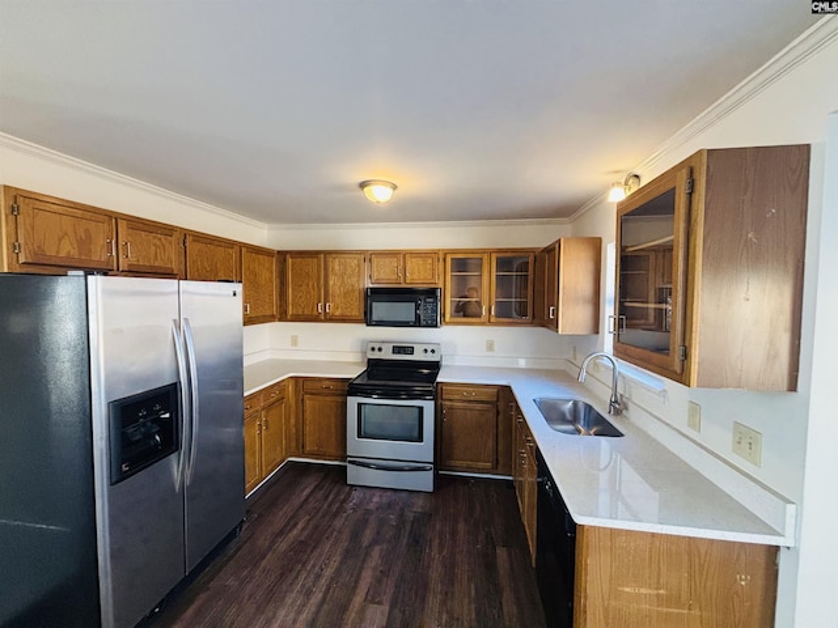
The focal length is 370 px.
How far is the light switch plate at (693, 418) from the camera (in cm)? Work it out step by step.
Endpoints: (694, 402), (693, 430)
Actual size ≈ 12.6 cm
Apparent size = √((694 - 693)² + (430 - 402)²) = 28 px
Distance from the camera = focal length · actual size / apparent size = 370 · 12.6 / 28 = 166.5 cm
